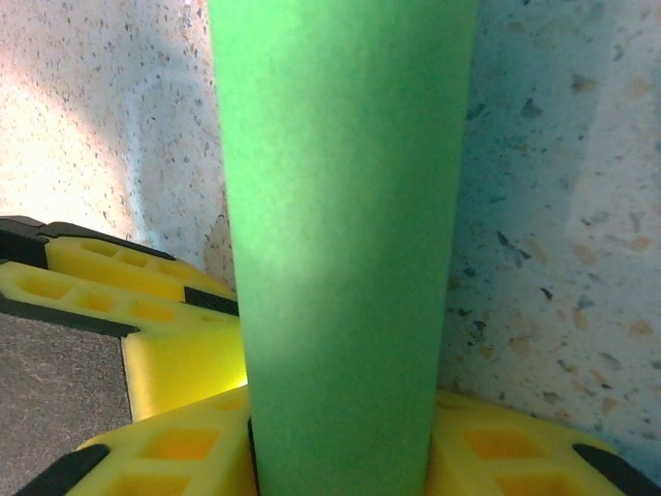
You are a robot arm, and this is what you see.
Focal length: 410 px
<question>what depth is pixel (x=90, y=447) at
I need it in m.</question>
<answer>about 0.062 m</answer>
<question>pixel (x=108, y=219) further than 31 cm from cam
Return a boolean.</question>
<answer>false</answer>
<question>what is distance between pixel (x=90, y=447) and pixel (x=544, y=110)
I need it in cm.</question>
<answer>about 8.7 cm</answer>
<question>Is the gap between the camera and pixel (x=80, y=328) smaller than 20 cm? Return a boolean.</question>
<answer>true</answer>
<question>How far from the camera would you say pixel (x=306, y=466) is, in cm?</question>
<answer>about 6.2 cm</answer>
